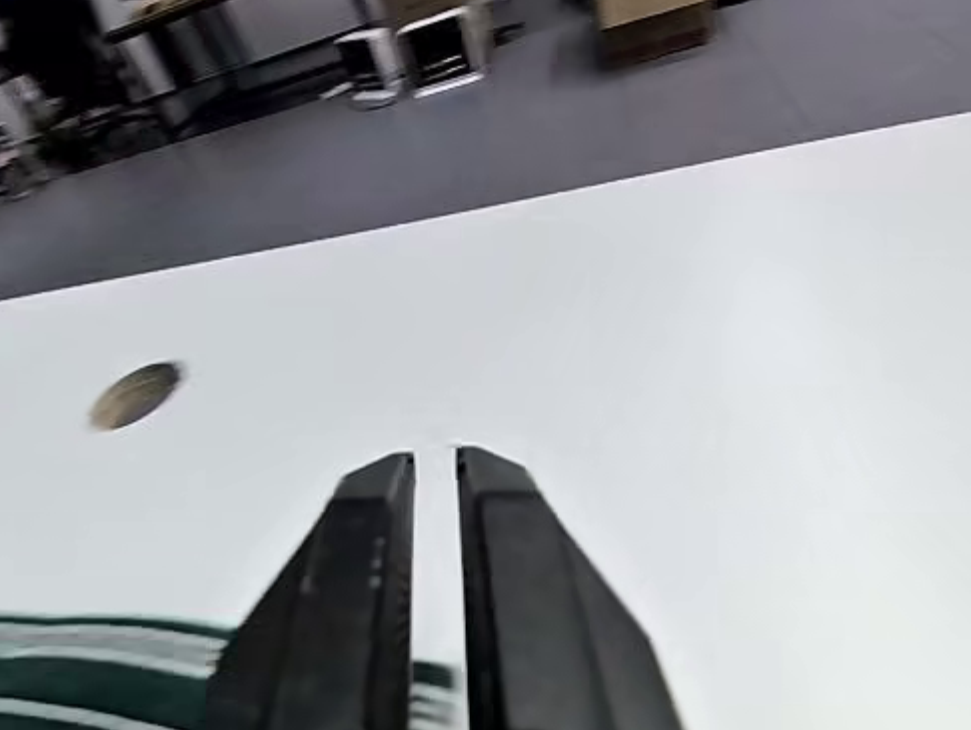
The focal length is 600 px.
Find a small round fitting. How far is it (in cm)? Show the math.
Position in the image: (138, 393)
Opposite edges: (89, 419), (182, 373)
Size in the image = √((182 − 89)² + (419 − 373)²) = 104 px
True size ≈ 5.3 cm
Depth = focal length × true size / size in the image = 600 × 5.3 / 104 = 30.6 cm
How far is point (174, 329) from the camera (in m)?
0.365
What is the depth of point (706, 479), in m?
0.193
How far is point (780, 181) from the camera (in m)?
0.297
